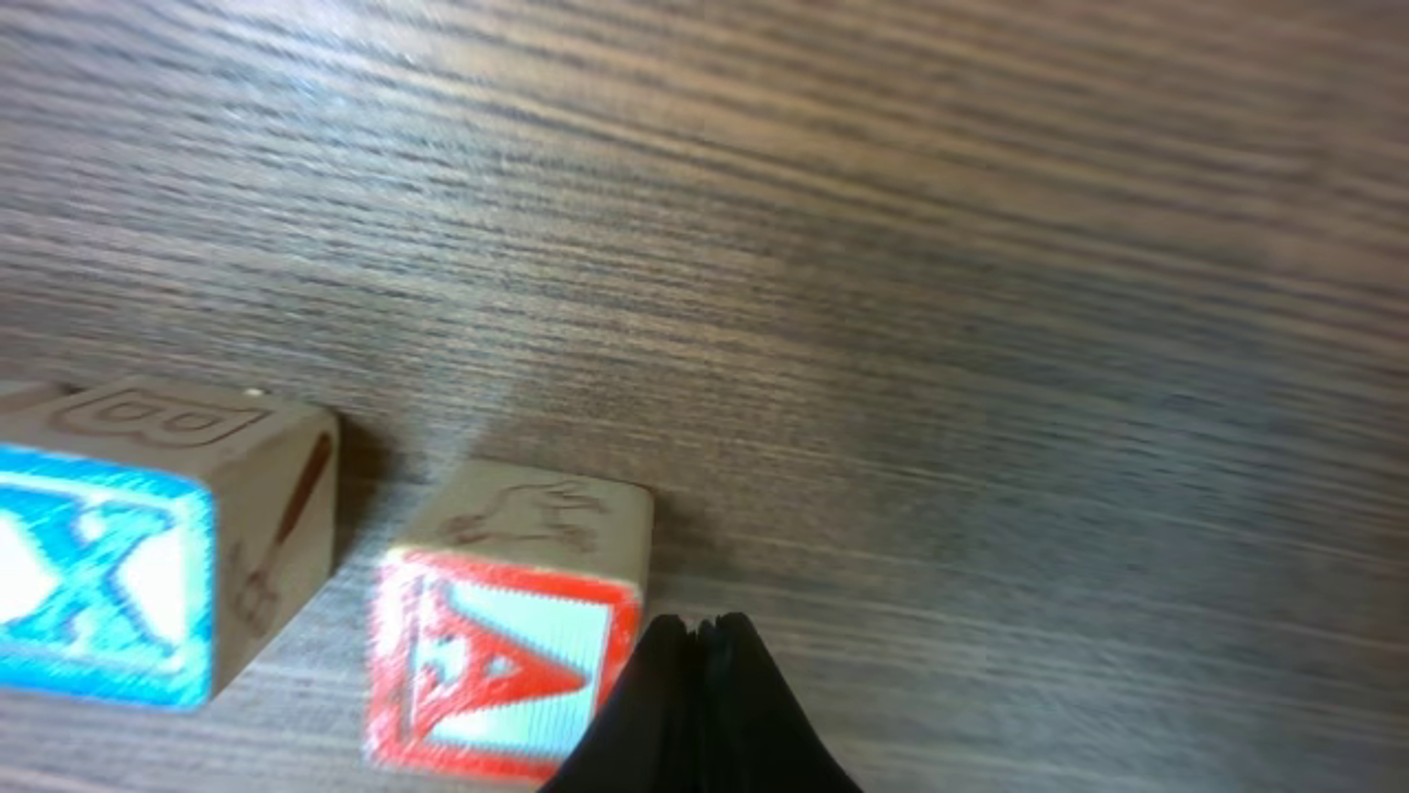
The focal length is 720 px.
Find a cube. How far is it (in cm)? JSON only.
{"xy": [511, 573], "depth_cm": 8.1}
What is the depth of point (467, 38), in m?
0.094
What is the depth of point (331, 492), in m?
0.107
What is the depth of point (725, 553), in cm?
11.3
